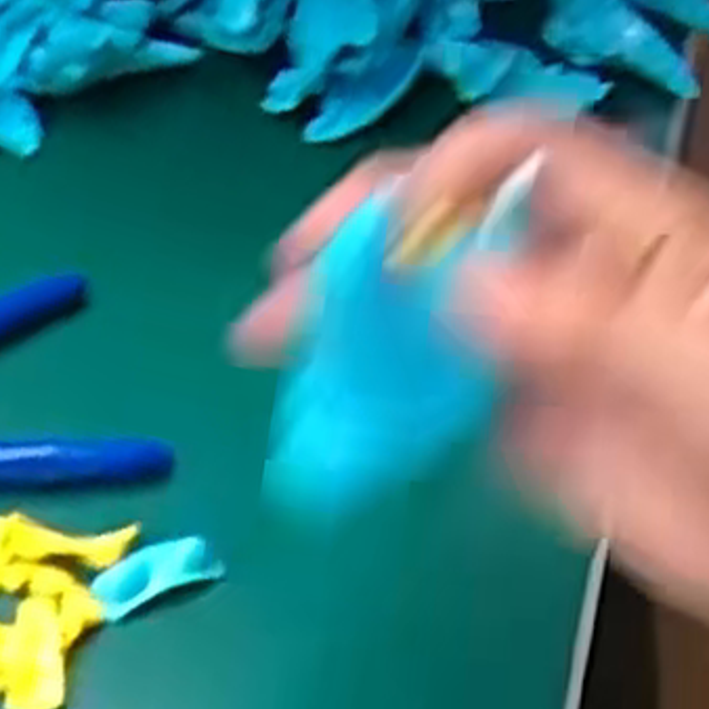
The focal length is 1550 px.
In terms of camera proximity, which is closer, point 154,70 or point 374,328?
point 374,328

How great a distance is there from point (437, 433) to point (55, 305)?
0.602 feet

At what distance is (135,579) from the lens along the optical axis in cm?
39.6

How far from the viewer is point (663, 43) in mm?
634

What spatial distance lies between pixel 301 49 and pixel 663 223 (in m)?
0.275

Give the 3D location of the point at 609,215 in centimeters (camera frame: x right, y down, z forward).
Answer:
(5.3, -2.9, 32.2)

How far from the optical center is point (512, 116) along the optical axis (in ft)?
1.071

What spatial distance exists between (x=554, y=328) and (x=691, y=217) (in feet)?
0.159

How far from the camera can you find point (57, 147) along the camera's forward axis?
1.746ft

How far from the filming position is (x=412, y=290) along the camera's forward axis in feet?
0.982

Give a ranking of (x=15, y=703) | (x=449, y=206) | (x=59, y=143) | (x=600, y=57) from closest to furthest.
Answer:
(x=449, y=206) < (x=15, y=703) < (x=59, y=143) < (x=600, y=57)

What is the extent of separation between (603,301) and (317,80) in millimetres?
264

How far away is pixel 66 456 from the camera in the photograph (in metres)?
0.418

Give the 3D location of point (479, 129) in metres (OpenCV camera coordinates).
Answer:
(0.025, -0.046, 0.314)

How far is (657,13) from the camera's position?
641 millimetres

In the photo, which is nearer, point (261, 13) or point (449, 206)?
point (449, 206)

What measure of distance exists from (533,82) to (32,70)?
0.180 metres

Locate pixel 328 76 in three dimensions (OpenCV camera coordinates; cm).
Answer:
(-0.9, -9.8, 54.8)

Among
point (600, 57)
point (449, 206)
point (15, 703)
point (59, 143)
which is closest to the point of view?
point (449, 206)

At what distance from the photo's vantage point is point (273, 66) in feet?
1.881

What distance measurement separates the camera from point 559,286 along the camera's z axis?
0.306 meters

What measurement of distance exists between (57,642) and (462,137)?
15.9 cm

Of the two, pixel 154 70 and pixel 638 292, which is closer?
pixel 638 292
